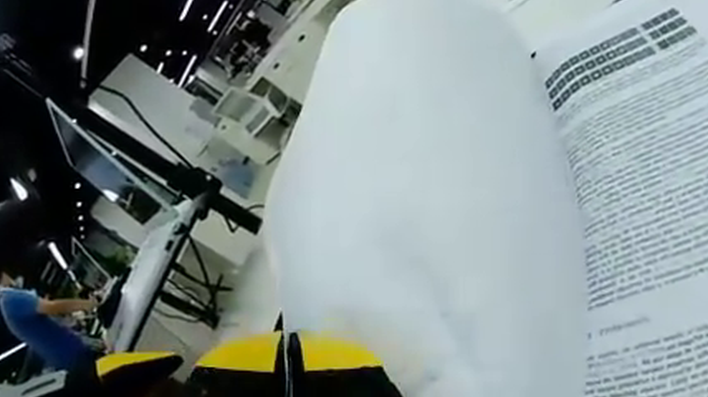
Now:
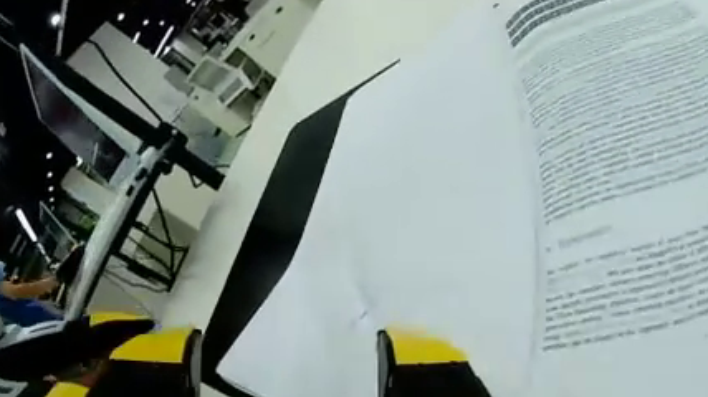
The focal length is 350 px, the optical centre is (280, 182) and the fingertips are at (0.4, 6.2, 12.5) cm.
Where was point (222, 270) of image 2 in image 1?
[266, 319]
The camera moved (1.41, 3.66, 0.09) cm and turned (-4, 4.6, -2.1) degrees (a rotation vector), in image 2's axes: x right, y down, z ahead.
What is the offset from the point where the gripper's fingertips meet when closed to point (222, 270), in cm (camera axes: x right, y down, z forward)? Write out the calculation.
Match in image 1: (266, 319)
Lens distortion: too large to triangulate
Estimated depth ≈ 37.6 cm
Right of the camera ≈ -6.5 cm
Down from the camera ≈ 9.8 cm
From the fingertips = (right, down, depth) - fingertips = (-6.5, 9.8, 37.6) - (0.4, 6.2, 12.5) = (-6.9, 3.6, 25.1) cm
Would closing now pinch that exact spot? no
